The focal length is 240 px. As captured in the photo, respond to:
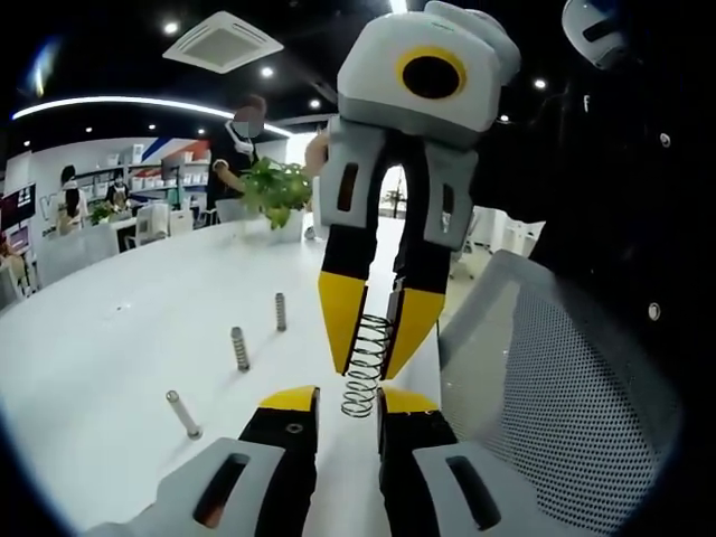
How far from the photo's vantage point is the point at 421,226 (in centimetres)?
10.9

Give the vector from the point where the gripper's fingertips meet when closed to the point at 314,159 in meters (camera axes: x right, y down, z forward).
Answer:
(-0.028, -0.131, 0.017)

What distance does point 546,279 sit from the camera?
203 millimetres

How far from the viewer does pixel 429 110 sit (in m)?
0.086

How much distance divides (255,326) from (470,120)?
0.362 meters

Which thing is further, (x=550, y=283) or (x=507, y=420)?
(x=550, y=283)

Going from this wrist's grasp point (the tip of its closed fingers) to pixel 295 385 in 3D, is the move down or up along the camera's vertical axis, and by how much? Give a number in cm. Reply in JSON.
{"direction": "down", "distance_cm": 6.3}

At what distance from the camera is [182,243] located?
828mm

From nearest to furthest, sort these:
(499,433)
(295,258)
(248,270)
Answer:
1. (499,433)
2. (248,270)
3. (295,258)

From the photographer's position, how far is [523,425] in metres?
0.137

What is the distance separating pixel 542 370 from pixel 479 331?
0.130m

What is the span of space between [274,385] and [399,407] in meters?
0.197

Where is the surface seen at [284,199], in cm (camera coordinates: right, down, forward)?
(-23.9, -26.3, 75.8)

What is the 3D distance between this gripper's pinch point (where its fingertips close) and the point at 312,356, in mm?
188

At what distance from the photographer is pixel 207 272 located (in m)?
0.530

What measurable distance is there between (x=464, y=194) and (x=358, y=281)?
0.073m

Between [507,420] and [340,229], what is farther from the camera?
[507,420]

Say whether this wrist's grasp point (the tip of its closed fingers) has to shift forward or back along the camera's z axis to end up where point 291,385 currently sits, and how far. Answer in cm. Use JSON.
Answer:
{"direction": "forward", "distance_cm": 12.2}

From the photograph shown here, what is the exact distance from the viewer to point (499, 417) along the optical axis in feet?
0.564

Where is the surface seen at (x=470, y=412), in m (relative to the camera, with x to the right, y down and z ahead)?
(0.131, 0.153, 0.212)

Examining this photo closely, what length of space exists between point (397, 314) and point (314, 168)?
0.099 metres

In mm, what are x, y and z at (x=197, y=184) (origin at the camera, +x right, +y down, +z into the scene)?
(-3339, -1968, 3949)

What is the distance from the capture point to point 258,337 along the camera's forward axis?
1.031 feet

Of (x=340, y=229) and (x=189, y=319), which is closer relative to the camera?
(x=340, y=229)

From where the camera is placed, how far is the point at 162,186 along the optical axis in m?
3.068

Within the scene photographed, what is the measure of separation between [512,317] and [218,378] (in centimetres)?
36.0

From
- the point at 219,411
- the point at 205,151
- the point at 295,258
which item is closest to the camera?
the point at 219,411
